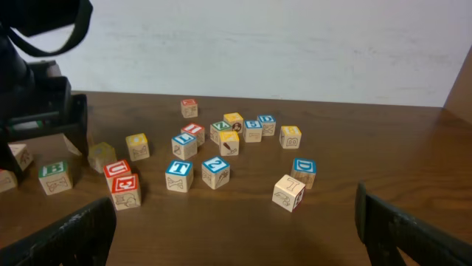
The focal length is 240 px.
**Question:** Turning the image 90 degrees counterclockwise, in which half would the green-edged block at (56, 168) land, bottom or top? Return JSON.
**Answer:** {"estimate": "bottom"}

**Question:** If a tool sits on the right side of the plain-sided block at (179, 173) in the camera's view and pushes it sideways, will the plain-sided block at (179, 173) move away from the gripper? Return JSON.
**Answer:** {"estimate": "yes"}

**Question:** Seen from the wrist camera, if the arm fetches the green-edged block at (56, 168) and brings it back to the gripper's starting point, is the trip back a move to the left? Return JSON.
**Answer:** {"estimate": "no"}

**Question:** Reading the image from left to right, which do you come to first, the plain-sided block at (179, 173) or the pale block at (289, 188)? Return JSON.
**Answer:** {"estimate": "the plain-sided block"}

